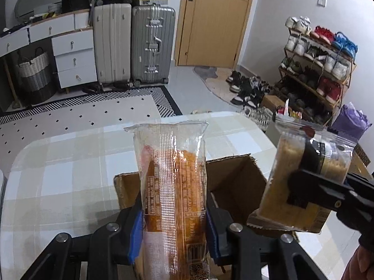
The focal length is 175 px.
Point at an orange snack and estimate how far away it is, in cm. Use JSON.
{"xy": [171, 187], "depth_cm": 10.7}
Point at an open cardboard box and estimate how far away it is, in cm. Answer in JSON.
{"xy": [238, 181], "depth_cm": 27.5}
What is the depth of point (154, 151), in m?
0.115
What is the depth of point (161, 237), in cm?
9.7
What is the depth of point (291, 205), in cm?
10.4
